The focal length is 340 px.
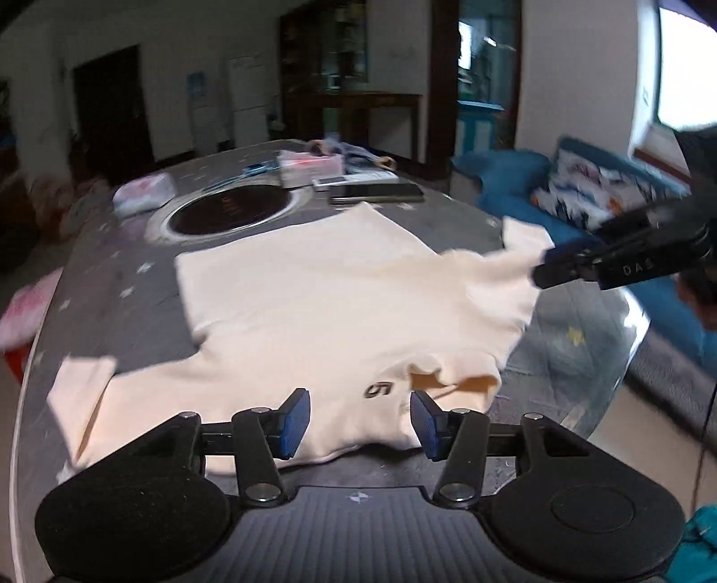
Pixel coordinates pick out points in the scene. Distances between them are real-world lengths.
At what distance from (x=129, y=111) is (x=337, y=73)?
2861 mm

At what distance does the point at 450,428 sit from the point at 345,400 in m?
0.124

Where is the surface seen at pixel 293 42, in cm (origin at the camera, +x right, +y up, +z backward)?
(-95.6, 388.0, -346.7)

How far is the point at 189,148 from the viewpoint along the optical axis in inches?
154.06

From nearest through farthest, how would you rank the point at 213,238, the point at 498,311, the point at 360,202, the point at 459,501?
the point at 459,501
the point at 498,311
the point at 213,238
the point at 360,202

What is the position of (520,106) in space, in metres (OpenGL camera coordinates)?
(1.042, 1.357, -1.666)

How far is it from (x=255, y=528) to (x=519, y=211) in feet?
4.940

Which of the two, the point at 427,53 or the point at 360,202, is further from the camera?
the point at 427,53

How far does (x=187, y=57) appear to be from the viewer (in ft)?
10.069

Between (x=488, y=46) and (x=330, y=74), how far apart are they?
2.050m

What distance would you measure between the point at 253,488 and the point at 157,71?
17.125 feet

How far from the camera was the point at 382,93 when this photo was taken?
2.181 metres

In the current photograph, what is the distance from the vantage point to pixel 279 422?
0.100m

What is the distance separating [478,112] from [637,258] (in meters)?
3.500

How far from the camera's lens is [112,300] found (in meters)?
0.334

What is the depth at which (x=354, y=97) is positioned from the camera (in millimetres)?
2076

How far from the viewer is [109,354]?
0.263 metres

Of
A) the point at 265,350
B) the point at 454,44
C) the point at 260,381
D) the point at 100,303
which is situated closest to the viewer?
the point at 260,381

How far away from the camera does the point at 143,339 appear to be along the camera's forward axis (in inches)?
11.05

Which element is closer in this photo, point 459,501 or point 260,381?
point 459,501

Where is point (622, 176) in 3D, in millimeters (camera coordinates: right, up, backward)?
(1285, 682, -1148)

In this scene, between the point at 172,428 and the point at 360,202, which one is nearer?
the point at 172,428

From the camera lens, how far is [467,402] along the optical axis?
0.670 feet
